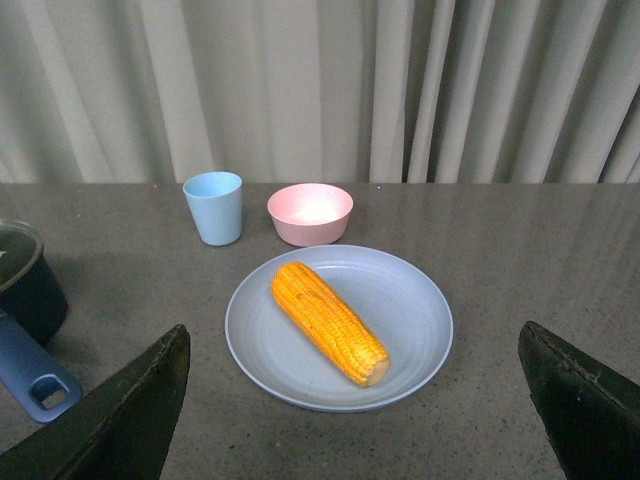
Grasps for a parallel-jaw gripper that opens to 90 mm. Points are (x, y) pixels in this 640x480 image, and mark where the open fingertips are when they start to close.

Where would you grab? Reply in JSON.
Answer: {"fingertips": [[181, 208], [248, 199]]}

